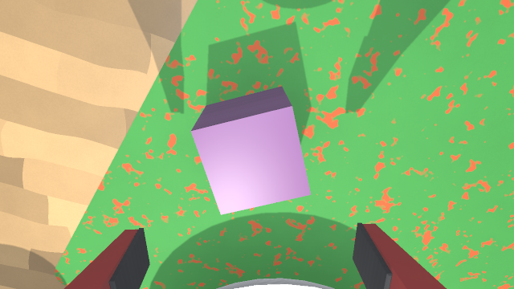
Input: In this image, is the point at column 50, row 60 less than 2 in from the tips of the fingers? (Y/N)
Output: N
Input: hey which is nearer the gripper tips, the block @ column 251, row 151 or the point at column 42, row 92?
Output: block @ column 251, row 151
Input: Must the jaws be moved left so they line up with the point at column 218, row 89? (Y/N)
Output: Y
